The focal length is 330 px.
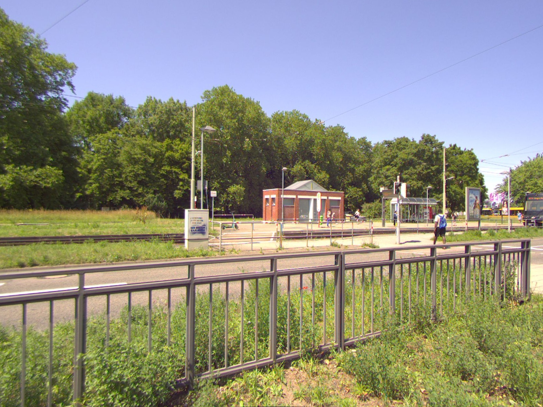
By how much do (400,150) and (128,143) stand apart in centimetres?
4674

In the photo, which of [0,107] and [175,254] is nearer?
[175,254]

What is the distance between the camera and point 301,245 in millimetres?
13425

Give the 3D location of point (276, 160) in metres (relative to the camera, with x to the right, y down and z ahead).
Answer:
(0.91, -8.23, 66.73)

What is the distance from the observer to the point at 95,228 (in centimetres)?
1857

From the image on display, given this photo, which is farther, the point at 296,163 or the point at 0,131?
the point at 296,163

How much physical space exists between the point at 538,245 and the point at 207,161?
45.1 meters

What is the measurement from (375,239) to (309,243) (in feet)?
15.0

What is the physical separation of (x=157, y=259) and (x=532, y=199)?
39.3 m

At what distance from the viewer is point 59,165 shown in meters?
43.7

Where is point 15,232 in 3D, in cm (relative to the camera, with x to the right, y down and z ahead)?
(-1221, 133, 1601)

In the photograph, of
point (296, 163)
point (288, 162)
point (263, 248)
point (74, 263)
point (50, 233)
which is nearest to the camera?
point (74, 263)

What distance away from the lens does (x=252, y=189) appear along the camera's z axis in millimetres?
60307

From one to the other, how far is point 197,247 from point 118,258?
2534mm

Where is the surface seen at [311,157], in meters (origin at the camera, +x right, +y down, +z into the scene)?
(8.70, -9.74, 73.57)

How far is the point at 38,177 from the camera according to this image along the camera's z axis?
120 feet

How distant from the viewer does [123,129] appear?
57853mm

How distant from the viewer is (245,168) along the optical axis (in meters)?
60.1

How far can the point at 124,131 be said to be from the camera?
57.8 m

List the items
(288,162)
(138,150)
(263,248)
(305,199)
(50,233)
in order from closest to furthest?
(263,248), (50,233), (305,199), (138,150), (288,162)

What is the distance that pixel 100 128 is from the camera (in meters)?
63.8

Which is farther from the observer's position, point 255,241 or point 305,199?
point 305,199

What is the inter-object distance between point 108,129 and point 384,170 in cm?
5213
